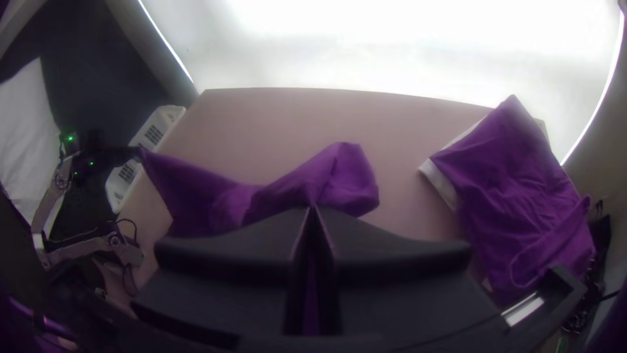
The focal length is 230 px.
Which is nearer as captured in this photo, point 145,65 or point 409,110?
point 409,110

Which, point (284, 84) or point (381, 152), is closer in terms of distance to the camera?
point (381, 152)

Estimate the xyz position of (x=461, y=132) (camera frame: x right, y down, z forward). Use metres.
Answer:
(0.309, -0.037, 0.397)

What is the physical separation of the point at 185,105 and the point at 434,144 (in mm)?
1751

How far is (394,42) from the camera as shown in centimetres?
53.0

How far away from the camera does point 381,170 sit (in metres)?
0.412

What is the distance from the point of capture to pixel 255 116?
2.108 ft

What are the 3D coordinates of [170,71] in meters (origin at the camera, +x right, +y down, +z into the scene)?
(-0.965, -0.527, 1.221)

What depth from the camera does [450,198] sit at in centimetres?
31.2

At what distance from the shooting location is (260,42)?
0.726 m

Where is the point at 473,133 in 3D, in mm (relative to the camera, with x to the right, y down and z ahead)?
(255, -26, 294)

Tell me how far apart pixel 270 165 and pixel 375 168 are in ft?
0.773

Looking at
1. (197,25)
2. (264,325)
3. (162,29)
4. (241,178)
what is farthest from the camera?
(162,29)

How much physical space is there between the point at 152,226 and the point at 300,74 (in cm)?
71.5

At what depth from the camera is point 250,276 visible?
0.037m

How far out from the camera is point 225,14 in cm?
66.6

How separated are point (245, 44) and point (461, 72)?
2.446 feet

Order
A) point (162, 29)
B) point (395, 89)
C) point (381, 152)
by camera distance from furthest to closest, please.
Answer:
1. point (162, 29)
2. point (395, 89)
3. point (381, 152)

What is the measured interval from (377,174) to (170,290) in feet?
1.329

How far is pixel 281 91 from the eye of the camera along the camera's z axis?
676 millimetres

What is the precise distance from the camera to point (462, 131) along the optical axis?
39.7 centimetres

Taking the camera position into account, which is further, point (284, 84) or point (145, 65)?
point (145, 65)

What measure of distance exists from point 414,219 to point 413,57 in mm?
437
